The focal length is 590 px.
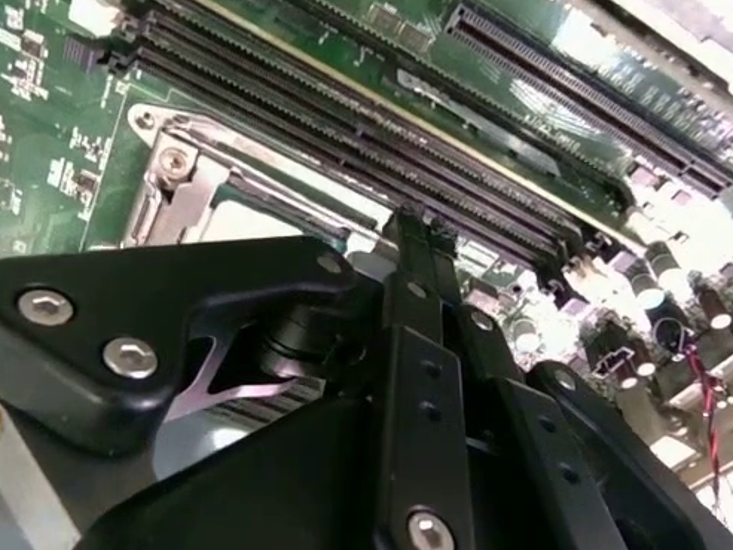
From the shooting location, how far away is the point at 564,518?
0.072 metres

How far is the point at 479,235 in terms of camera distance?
0.178 meters

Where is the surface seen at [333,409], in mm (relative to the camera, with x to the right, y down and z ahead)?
(-5, 19, 84)

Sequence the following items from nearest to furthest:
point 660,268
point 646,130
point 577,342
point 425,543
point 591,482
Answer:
point 425,543, point 591,482, point 646,130, point 660,268, point 577,342

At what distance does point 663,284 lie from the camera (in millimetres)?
181

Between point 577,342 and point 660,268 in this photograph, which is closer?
point 660,268

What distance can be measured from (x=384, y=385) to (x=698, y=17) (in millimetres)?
65

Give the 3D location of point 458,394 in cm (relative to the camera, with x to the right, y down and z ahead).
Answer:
(1.4, 1.8, 8.9)

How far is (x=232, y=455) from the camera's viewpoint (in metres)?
0.070

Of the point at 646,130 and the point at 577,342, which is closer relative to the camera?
the point at 646,130

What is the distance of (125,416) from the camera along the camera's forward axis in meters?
0.068

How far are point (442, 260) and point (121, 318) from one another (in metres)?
0.084

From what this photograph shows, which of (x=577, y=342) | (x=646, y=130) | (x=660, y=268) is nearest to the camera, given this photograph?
(x=646, y=130)

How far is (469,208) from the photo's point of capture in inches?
7.01

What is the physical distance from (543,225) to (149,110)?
11.7 cm

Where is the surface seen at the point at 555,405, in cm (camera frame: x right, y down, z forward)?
(3.1, 2.2, 9.7)

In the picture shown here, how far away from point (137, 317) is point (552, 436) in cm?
6.2

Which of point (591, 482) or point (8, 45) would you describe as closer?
point (591, 482)

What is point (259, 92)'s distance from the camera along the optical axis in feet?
0.522

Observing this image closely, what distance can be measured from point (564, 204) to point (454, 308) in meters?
0.039

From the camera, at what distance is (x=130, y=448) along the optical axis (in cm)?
7.2

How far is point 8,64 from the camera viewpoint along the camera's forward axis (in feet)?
0.522

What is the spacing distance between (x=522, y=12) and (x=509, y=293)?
0.292ft
